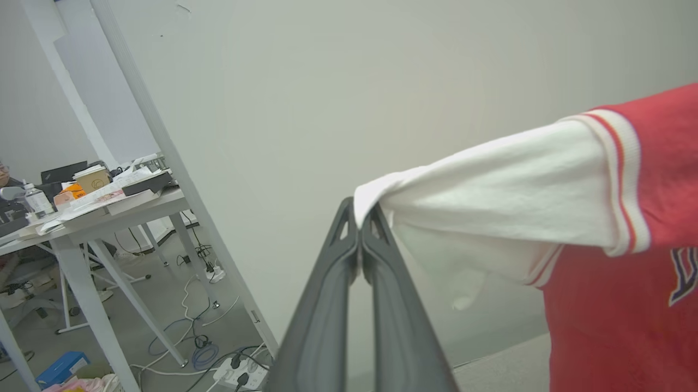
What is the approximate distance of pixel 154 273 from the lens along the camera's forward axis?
2.102m

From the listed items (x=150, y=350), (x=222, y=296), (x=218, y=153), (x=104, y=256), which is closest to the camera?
(x=218, y=153)

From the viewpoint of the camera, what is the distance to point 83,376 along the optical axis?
0.992 m

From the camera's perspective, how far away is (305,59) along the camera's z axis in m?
0.358

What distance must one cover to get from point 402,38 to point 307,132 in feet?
0.616

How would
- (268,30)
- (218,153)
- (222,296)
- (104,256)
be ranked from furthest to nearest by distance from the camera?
(222,296) → (104,256) → (218,153) → (268,30)

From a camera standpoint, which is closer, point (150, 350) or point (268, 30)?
point (268, 30)

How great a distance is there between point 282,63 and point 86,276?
86.1 centimetres

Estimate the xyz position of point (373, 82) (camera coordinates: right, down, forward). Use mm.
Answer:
(36, -149, 382)

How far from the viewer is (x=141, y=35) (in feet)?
1.068

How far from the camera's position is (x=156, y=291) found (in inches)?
72.07

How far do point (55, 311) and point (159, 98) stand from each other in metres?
2.568

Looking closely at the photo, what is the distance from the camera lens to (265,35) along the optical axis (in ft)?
1.125

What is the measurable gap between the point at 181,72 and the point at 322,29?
0.192m

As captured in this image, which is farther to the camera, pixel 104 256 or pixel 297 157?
pixel 104 256

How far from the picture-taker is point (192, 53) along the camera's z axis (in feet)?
1.103

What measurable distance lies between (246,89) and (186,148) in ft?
0.402

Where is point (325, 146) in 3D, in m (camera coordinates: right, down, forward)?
(-0.034, -0.060, 0.403)

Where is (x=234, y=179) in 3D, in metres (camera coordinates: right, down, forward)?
(-0.175, -0.010, 0.409)

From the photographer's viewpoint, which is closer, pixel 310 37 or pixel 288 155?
pixel 310 37

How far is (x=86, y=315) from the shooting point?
722 mm

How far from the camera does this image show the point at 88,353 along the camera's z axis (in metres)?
1.343

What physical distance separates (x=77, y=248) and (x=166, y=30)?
2.418 feet
